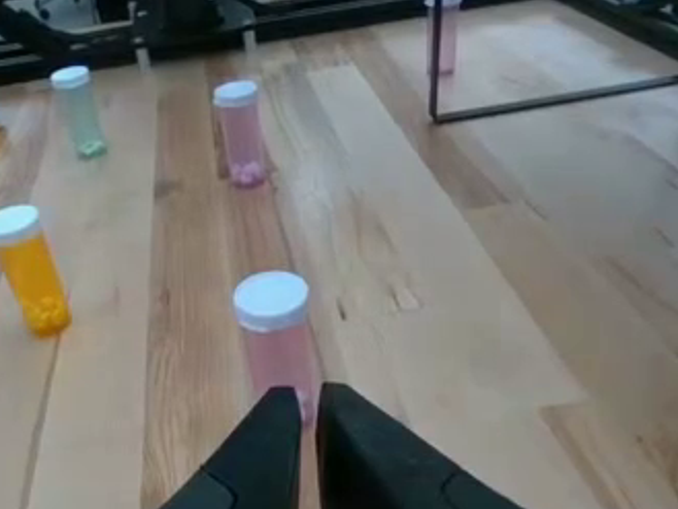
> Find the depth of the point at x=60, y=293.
31.3 cm
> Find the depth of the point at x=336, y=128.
49.4 cm
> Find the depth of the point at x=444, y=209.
39.4 cm
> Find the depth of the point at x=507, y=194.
40.3 cm
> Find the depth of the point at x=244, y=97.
39.6 cm
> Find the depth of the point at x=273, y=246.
37.1 cm
